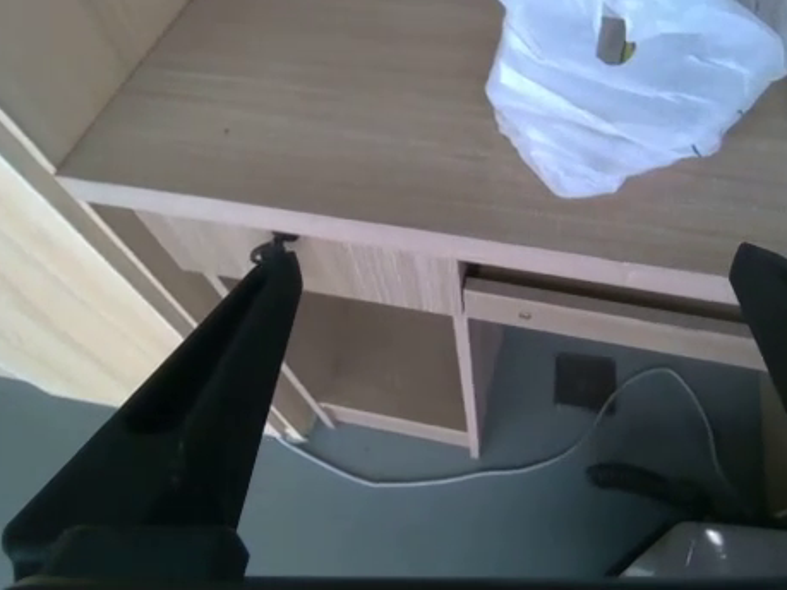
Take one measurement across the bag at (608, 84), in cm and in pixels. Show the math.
Actual size: about 18.0 cm
Edges: (487, 84), (768, 84)
Size in the image = 768 - 487 = 281 px
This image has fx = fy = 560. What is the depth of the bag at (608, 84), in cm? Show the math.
Depth = focal length * actual size / size in the image = 560 * 18.0 / 281 = 35.9 cm
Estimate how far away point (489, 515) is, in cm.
97.2
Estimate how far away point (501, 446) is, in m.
1.031
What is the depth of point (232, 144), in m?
0.446
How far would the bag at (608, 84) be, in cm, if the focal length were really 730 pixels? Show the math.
Depth = focal length * actual size / size in the image = 730 * 18.0 / 281 = 46.8 cm
